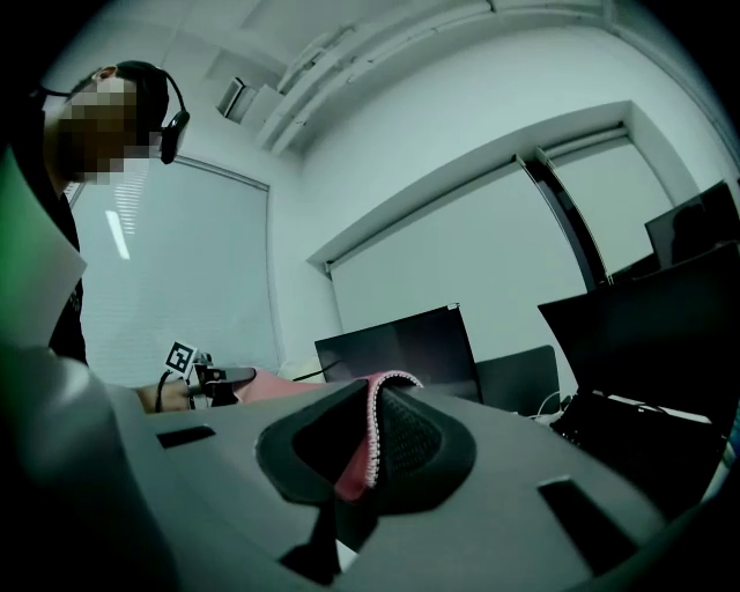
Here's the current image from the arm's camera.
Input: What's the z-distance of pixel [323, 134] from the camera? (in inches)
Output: 49.2 in
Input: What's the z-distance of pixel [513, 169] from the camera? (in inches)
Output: 22.6 in
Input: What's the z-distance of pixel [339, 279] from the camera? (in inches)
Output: 46.2 in
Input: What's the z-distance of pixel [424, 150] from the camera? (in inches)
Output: 26.9 in
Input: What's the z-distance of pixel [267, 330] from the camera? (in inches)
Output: 32.0 in
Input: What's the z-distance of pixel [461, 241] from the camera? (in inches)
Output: 28.8 in
